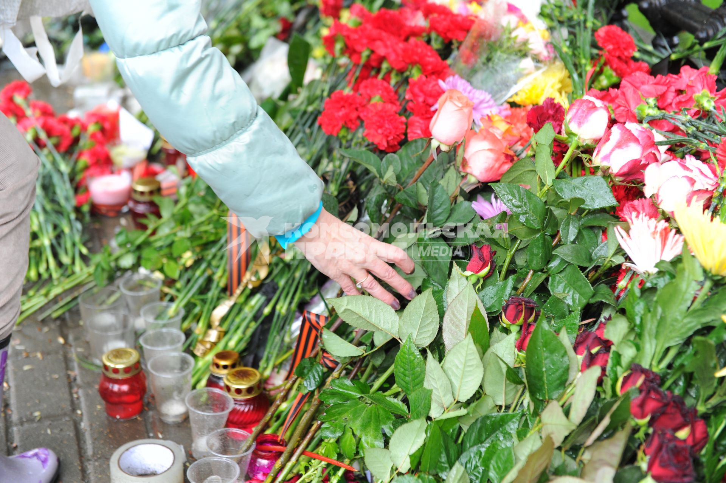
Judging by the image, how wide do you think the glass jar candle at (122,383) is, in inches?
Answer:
approx. 2.5 in
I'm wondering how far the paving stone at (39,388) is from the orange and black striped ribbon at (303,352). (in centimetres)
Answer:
approx. 43.5 cm
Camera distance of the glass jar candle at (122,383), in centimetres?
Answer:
approx. 131.2 cm
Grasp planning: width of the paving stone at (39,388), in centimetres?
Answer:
approx. 9.5 cm
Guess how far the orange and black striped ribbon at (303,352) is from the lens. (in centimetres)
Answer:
approx. 124.1 cm
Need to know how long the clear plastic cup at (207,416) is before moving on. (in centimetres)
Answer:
approx. 9.3 cm
